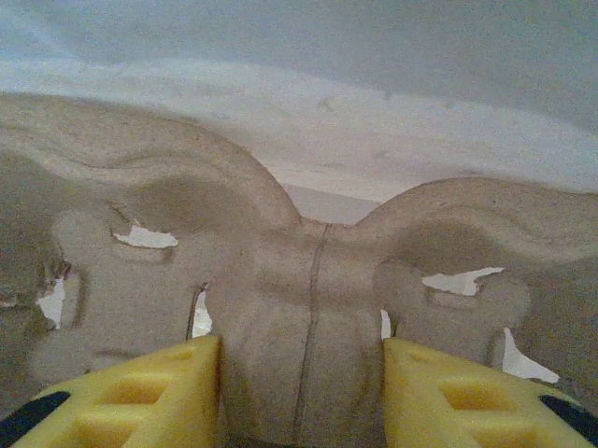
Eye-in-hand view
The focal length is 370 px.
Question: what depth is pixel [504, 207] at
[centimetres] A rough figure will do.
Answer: ~8 centimetres.

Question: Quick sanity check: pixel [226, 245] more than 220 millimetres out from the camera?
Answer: No.

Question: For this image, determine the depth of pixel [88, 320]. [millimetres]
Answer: ~103 millimetres.

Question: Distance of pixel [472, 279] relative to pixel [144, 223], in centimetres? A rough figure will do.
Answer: ~9 centimetres.

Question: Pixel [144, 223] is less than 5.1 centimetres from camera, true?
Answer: No.

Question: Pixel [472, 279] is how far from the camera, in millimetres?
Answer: ~103 millimetres.

